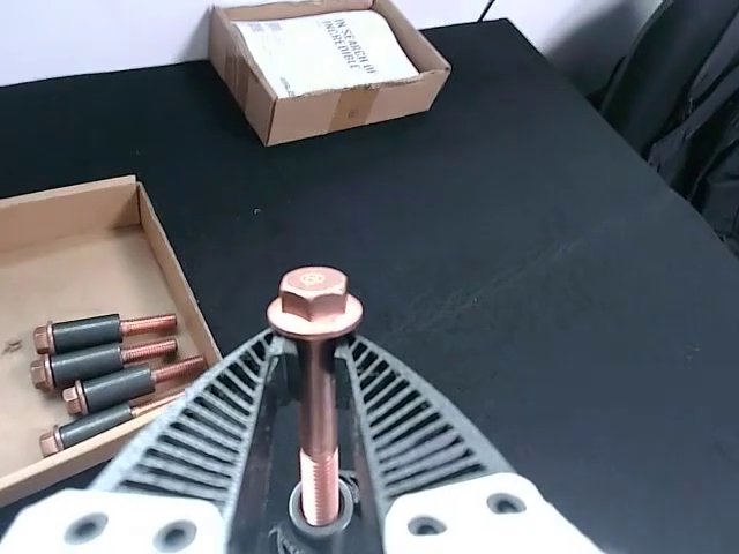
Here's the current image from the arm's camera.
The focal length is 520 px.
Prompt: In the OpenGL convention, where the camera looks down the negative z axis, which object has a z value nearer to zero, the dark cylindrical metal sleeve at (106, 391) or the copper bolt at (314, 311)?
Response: the copper bolt

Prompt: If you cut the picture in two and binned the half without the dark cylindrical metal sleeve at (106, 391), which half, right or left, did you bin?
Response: right

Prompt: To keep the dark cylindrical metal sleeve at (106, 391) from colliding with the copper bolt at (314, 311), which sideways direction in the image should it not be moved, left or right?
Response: right

